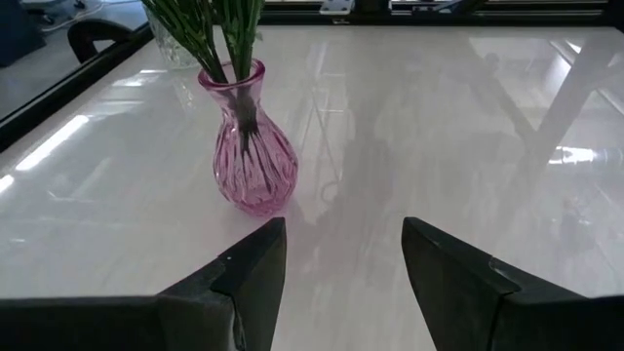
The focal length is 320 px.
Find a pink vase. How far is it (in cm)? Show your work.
Position in the image: (254, 162)
Edge pixels: (215, 147), (283, 132)
Size in pixels = sqrt((283 - 215)^2 + (147 - 132)^2) = 70 px
Actual size ≈ 4.6 cm
Distance from the camera = focal length * actual size / size in pixels = 320 * 4.6 / 70 = 21.0 cm
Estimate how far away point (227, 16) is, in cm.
15.5
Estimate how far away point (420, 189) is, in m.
0.26
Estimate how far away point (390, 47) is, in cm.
45.6
